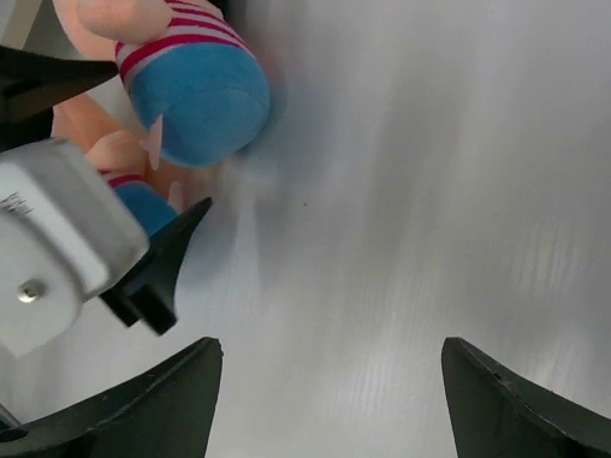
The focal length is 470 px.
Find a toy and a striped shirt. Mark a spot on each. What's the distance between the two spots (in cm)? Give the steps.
Toy: pixel (196, 87), depth ≈ 23.2 cm
Striped shirt: pixel (194, 25), depth ≈ 23.8 cm
Offset in the image plane ≈ 3.4 cm
Depth offset = 23.8 − 23.2 = 0.6 cm
Straight-line distance = √(offset in the image plane² + depth offset²) = √(3.4² + 0.6²) = 3.5 cm
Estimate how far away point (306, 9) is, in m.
0.278
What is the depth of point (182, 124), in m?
0.239
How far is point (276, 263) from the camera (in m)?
0.298
